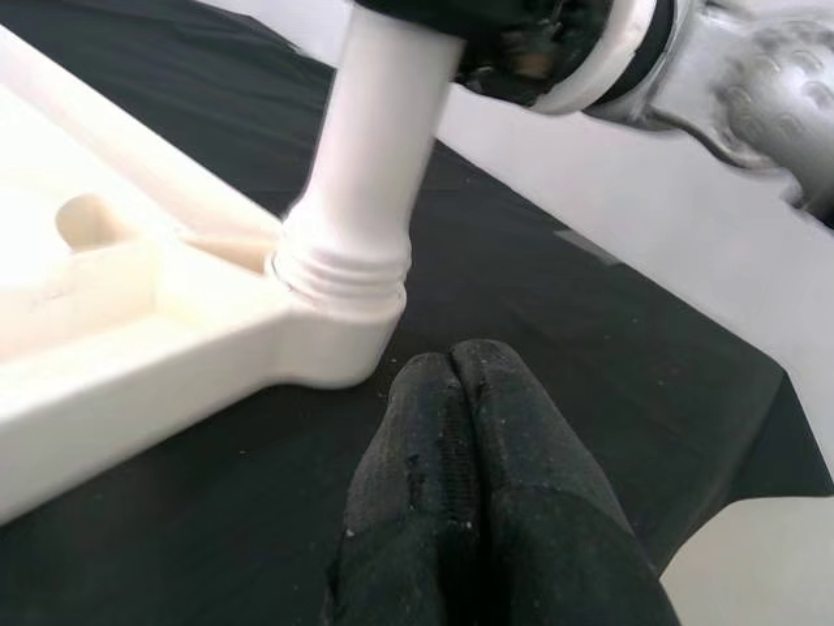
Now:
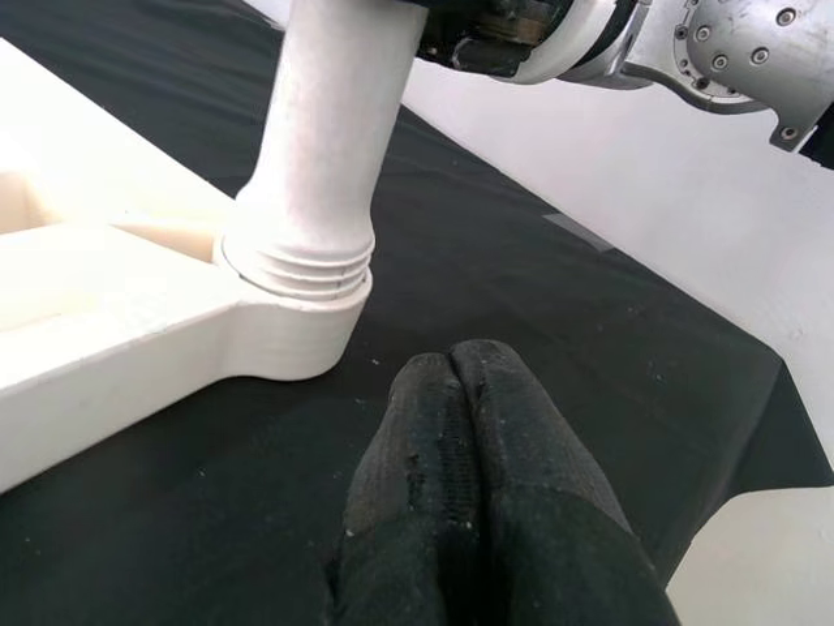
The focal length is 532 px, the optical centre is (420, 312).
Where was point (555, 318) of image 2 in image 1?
[564, 327]
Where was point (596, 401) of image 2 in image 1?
[601, 402]
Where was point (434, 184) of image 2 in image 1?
[451, 202]
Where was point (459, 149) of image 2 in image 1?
[475, 169]
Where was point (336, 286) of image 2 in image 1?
[373, 297]
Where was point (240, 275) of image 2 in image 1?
[287, 282]
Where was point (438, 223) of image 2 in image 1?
[455, 238]
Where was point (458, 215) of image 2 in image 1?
[473, 231]
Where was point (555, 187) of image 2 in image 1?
[566, 205]
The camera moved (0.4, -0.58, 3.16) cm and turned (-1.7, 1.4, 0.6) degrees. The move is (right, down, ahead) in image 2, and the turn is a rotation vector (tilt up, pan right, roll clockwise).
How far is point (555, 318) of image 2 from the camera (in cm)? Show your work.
Same point in image 1: (564, 327)
Lens distortion: small
With the camera's turn undone = (564, 327) rotated by (1.7, -1.4, -0.6) degrees = (550, 310)
Disparity in y = 310 - 318 = -8 px, too small to triangulate
Depth by eye ≈ 39.3 cm
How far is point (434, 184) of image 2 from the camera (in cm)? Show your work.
Same point in image 1: (451, 202)
Lens distortion: small
With the camera's turn undone = (451, 202) rotated by (1.7, -1.4, -0.6) degrees = (437, 185)
Disparity in x = 437 - 434 = 3 px, too small to triangulate
Depth by eye ≈ 51.7 cm
